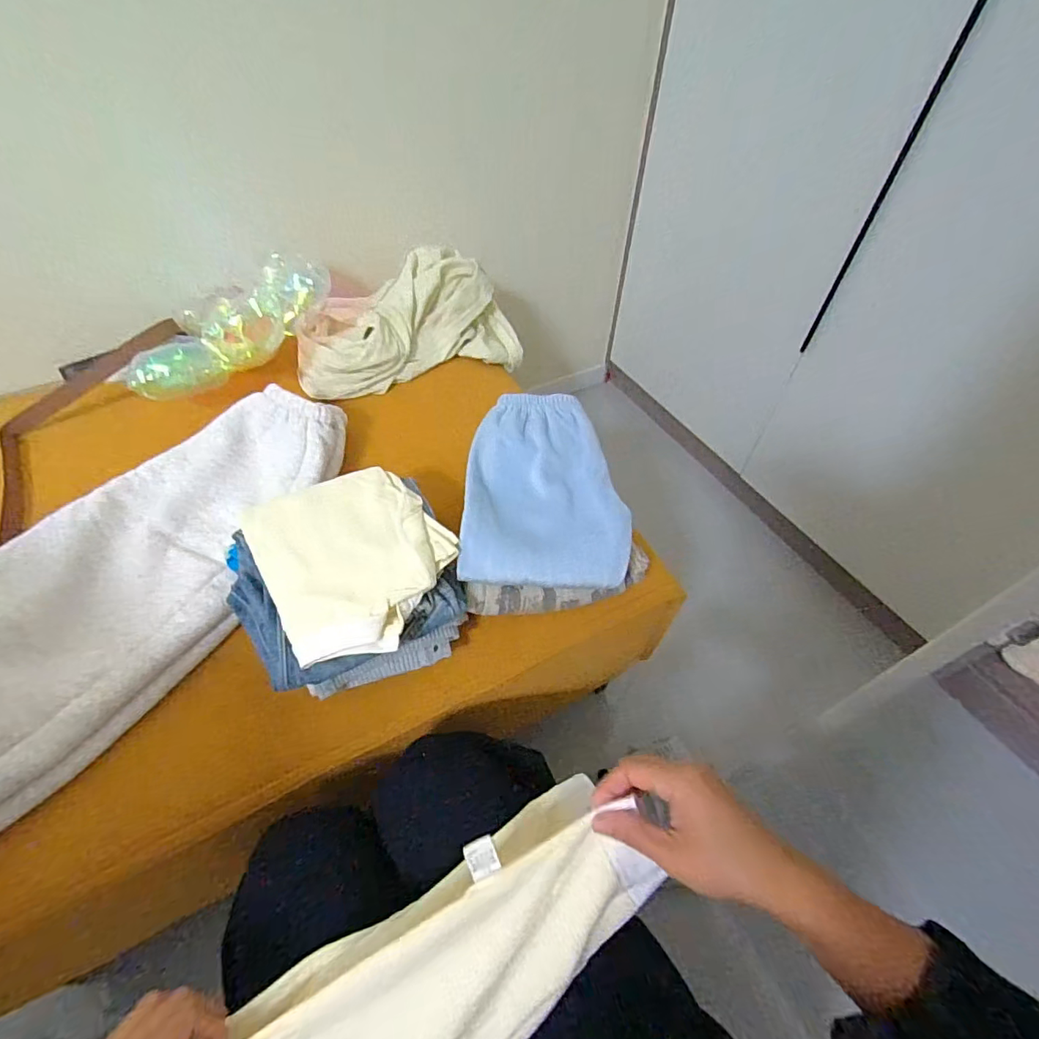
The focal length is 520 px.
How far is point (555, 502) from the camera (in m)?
0.542
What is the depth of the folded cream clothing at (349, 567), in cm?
47.9
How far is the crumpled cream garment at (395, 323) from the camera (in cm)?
79.7
